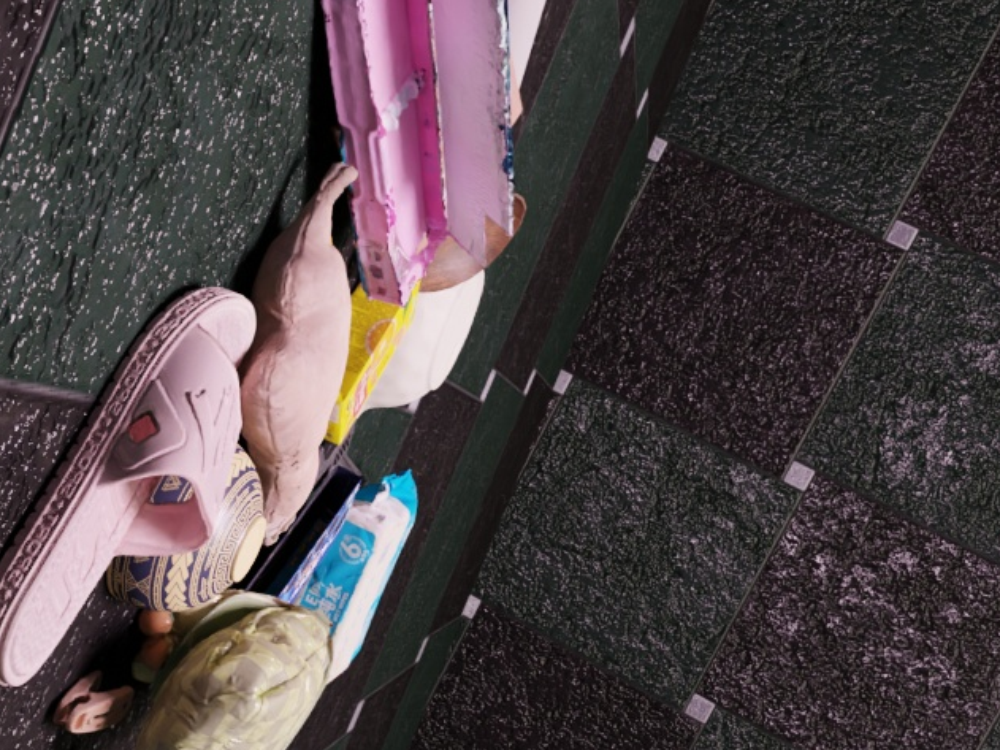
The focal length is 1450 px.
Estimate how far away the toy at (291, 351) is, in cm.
91.8
